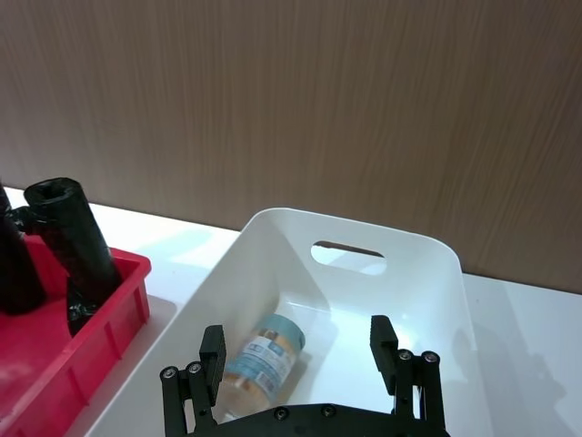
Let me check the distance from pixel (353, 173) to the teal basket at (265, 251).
I can't answer that: there isn't a teal basket in the photo.
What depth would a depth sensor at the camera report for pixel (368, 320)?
Seen from the camera, pixel (368, 320) lies at a depth of 0.393 meters.
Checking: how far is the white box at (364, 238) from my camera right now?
The depth of the white box at (364, 238) is 0.360 meters.
